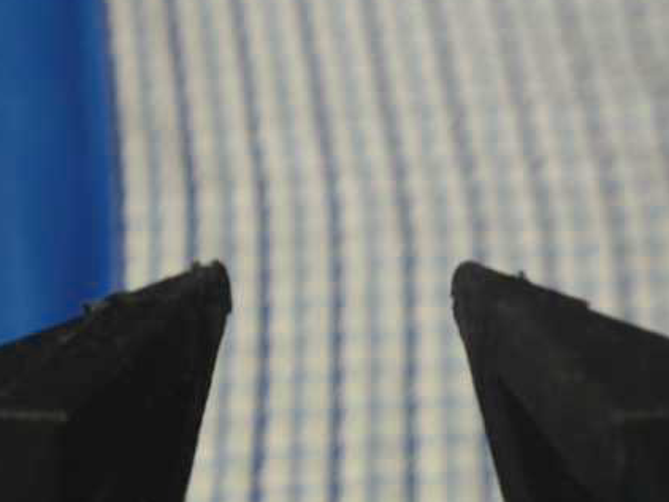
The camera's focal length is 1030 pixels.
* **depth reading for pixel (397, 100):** 399 millimetres.
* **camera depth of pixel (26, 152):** 387 millimetres.
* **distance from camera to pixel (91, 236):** 376 millimetres.
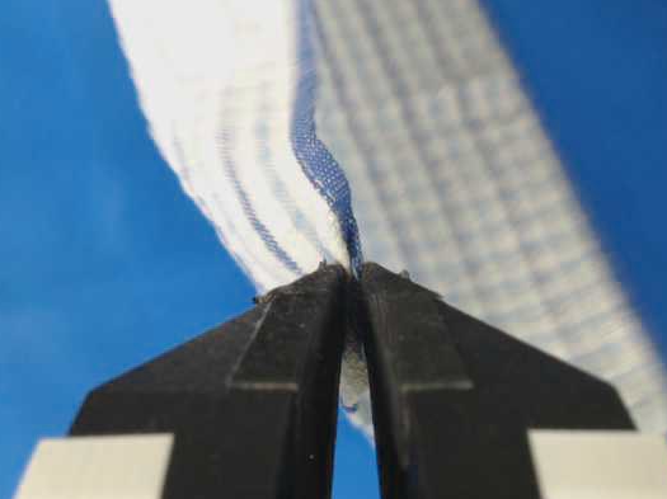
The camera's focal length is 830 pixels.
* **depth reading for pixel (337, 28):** 397 millimetres.
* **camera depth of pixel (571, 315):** 351 millimetres.
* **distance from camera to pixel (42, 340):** 344 millimetres.
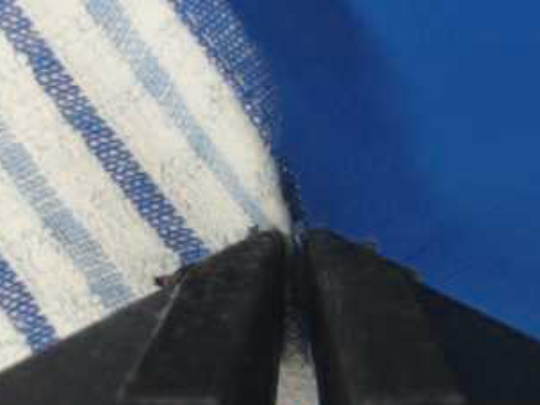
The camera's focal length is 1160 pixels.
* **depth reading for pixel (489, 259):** 167 millimetres.
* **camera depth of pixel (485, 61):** 163 millimetres.
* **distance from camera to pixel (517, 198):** 166 millimetres.
